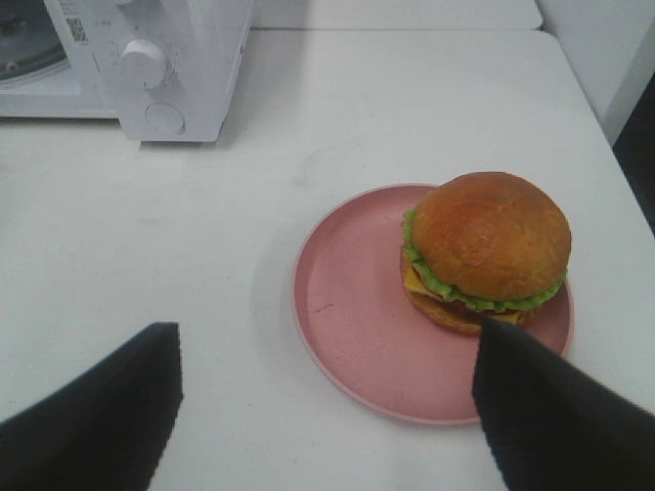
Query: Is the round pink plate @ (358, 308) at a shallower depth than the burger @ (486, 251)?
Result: Nope
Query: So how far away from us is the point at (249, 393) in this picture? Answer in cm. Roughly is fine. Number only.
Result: 37
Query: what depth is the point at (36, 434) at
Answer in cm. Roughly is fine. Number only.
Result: 7
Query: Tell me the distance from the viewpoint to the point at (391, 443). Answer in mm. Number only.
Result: 342
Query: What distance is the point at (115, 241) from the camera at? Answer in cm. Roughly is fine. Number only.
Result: 46
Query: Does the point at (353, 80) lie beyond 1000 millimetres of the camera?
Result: Nope
